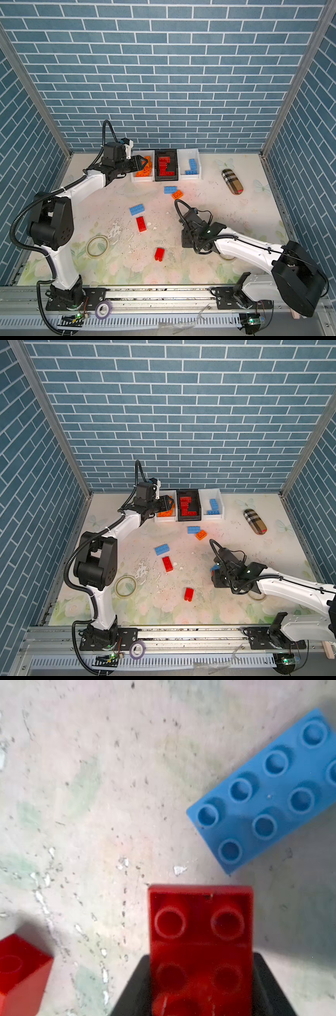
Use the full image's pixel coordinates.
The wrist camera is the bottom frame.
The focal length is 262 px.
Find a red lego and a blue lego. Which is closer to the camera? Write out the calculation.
Red lego: pixel (200, 928), depth ≈ 7.5 cm
Blue lego: pixel (277, 792), depth ≈ 10.3 cm
Compare the depths: 7.5 < 10.3
Closer to the camera: red lego
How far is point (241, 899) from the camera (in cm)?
7.6
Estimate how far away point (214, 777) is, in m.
0.13
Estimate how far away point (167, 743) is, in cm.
13.2
